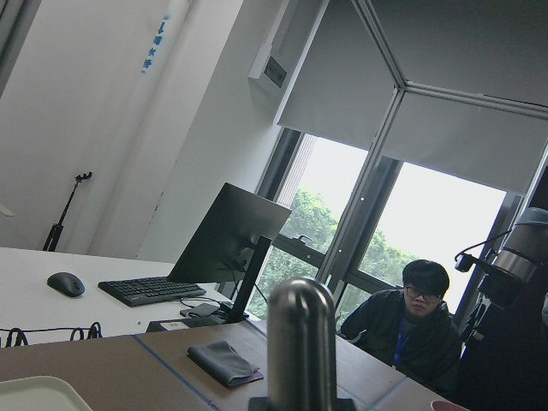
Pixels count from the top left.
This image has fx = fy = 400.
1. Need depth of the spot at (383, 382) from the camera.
approximately 113 centimetres
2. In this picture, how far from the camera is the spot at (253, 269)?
approximately 129 centimetres
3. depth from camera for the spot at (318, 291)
approximately 12 centimetres
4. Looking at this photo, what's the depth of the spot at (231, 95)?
approximately 258 centimetres
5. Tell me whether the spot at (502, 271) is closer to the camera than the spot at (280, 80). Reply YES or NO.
YES
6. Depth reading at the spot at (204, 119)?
approximately 245 centimetres
